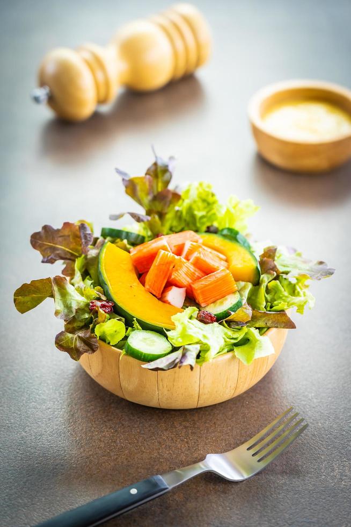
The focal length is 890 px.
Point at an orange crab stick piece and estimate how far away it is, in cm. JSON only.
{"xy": [159, 272], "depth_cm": 67.6}
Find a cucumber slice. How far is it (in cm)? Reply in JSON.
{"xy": [147, 346], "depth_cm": 63.1}
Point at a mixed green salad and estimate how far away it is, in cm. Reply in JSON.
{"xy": [170, 278], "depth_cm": 67.9}
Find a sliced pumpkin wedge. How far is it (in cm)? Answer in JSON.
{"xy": [132, 291], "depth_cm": 67.6}
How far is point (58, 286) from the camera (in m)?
0.659
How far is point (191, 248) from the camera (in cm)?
70.1
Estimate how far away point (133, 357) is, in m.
0.628
